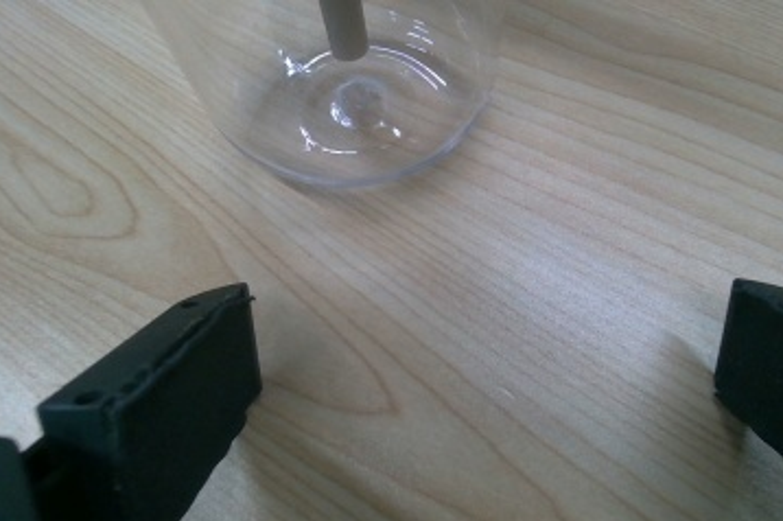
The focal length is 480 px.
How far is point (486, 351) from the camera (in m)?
0.101
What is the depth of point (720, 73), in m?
0.137
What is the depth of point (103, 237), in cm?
11.4
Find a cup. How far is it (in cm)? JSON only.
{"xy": [342, 84], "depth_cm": 13.6}
